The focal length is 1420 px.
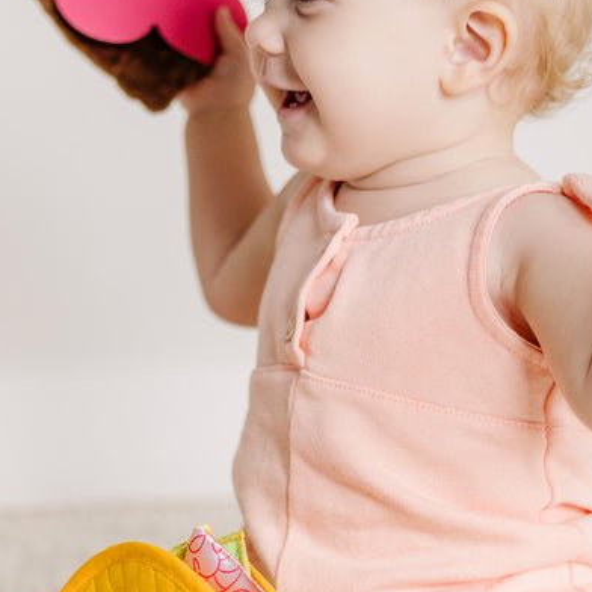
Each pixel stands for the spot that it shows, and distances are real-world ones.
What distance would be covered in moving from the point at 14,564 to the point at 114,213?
1.10 ft

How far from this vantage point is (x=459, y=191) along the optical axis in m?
0.79

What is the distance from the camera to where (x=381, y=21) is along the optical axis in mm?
763

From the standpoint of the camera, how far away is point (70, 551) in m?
1.23

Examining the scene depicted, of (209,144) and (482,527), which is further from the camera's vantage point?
(209,144)

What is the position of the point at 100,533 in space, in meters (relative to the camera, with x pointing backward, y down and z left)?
(-1.27, 0.21, 0.18)

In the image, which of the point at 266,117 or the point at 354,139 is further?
the point at 266,117

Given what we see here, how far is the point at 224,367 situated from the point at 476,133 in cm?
62

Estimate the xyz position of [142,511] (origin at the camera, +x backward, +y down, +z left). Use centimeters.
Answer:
(-134, 20, 14)

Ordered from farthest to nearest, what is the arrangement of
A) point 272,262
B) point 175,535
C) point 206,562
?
point 175,535 > point 272,262 > point 206,562

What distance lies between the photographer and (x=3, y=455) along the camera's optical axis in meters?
1.36

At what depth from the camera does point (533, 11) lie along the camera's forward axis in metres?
0.77

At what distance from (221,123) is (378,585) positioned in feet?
1.18

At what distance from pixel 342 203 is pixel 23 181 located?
0.54 metres

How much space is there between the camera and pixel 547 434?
773 mm

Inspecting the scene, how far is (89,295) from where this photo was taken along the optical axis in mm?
1348

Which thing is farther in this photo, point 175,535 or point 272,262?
point 175,535

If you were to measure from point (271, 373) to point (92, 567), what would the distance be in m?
0.16

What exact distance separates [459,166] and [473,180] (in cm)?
1

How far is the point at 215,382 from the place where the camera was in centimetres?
138

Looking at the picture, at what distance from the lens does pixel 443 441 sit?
0.77 meters

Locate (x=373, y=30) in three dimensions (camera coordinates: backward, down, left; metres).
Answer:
(-0.76, -0.14, -0.04)

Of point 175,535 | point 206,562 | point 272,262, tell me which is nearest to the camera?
point 206,562
